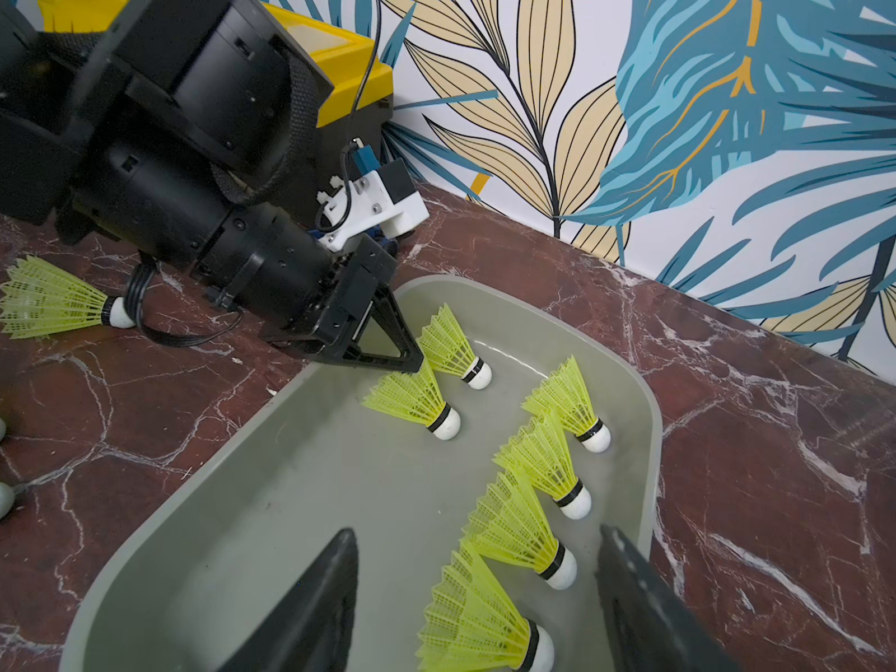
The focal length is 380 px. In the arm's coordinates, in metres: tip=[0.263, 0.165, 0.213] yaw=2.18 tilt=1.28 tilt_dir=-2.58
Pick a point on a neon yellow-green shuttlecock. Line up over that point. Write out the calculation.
Neon yellow-green shuttlecock: at (405, 395)
Going straight down, the gripper lands at: (418, 669)
Gap right in the picture ~ -0.034 m
Gap up in the picture ~ 0.153 m
Picture right, in the arm's axes = (cos(yaw), sin(yaw)) = (cos(2.18), sin(2.18)) = (-0.572, 0.820)
Picture up, in the arm's axes = (-sin(yaw), cos(yaw)) = (-0.820, -0.572)
Move = gap right * picture right + gap up * picture up = -0.034 * (-0.572, 0.820) + 0.153 * (-0.820, -0.572) = (-0.106, -0.115) m
New position = tip + move = (0.263, 0.165) + (-0.106, -0.115) = (0.157, 0.050) m
Distance to move = sqrt((-0.106)**2 + (-0.115)**2) = 0.156 m
Lined up already (within 0.02 m)? 0.156 >= 0.02, so no
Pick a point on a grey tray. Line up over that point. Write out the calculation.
Grey tray: at (323, 465)
Going straight down, the gripper lands at: (418, 669)
Gap right in the picture ~ -0.090 m
Gap up in the picture ~ 0.112 m
Picture right, in the arm's axes = (cos(yaw), sin(yaw)) = (cos(2.18), sin(2.18)) = (-0.572, 0.820)
Picture up, in the arm's axes = (-sin(yaw), cos(yaw)) = (-0.820, -0.572)
Move = gap right * picture right + gap up * picture up = -0.090 * (-0.572, 0.820) + 0.112 * (-0.820, -0.572) = (-0.040, -0.138) m
New position = tip + move = (0.263, 0.165) + (-0.040, -0.138) = (0.223, 0.027) m
Distance to move = sqrt((-0.040)**2 + (-0.138)**2) = 0.144 m
Lined up already (within 0.02 m)? 0.144 >= 0.02, so no
